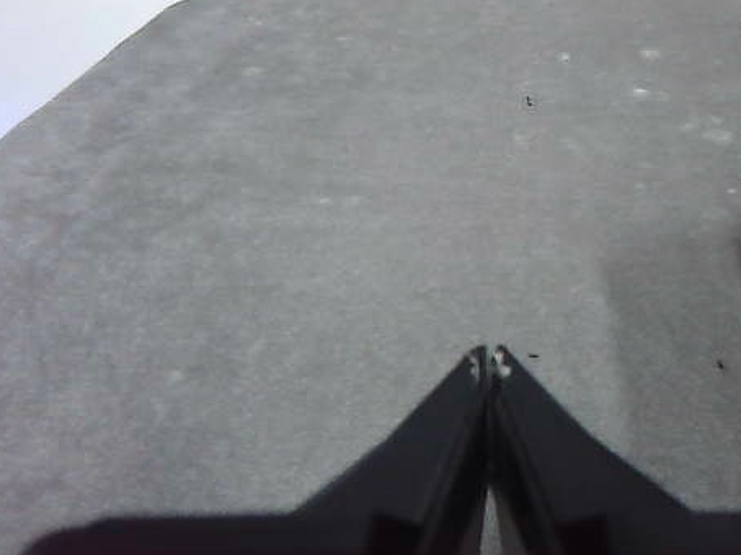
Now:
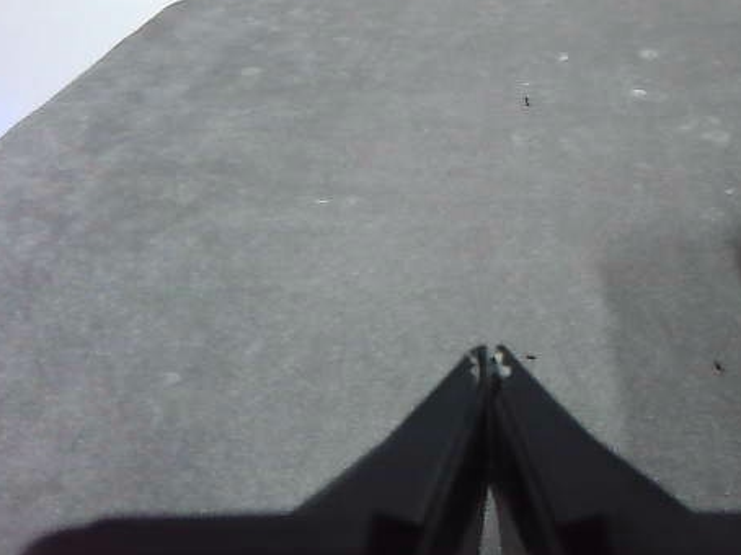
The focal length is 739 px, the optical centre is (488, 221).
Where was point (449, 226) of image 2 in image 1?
[451, 225]
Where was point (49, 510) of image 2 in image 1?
[53, 508]
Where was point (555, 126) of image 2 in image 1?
[557, 125]
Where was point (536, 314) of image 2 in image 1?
[538, 313]
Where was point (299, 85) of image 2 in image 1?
[301, 85]
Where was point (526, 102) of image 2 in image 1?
[527, 101]
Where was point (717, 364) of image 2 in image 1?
[719, 363]
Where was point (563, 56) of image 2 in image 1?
[564, 56]
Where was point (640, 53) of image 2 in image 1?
[641, 52]
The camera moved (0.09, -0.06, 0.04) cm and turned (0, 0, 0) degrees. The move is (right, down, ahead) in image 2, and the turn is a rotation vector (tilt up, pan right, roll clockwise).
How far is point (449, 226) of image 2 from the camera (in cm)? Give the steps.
Match in image 1: (451, 225)
Lens distortion: small
With the camera's turn undone = (451, 225) rotated by (0, 0, 0) degrees = (451, 225)
Parallax in x = 451 - 449 = 2 px, too small to triangulate
Depth by eye ≈ 37.9 cm
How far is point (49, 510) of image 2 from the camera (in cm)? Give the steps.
Match in image 1: (53, 508)
Lens distortion: small
With the camera's turn undone = (53, 508) rotated by (0, 0, 0) degrees = (53, 508)
Parallax in x = 53 - 49 = 4 px, too small to triangulate
Depth by eye ≈ 24.7 cm
